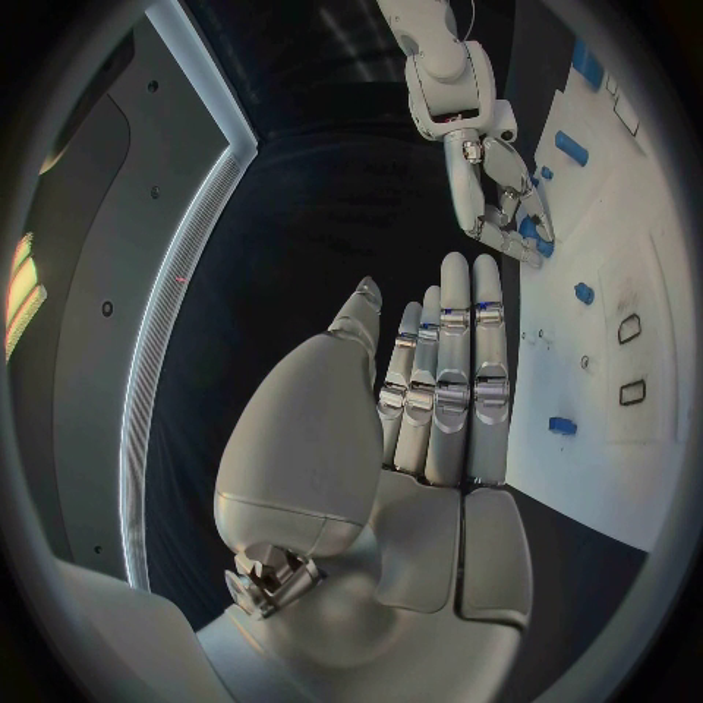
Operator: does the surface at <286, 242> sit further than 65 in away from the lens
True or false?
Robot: false
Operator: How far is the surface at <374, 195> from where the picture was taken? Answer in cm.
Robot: 74.2
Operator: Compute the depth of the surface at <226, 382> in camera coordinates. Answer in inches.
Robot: 31.1
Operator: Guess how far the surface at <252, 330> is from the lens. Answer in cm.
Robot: 79.6
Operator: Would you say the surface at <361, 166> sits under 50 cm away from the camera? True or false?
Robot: false
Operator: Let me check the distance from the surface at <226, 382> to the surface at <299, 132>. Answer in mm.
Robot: 1416
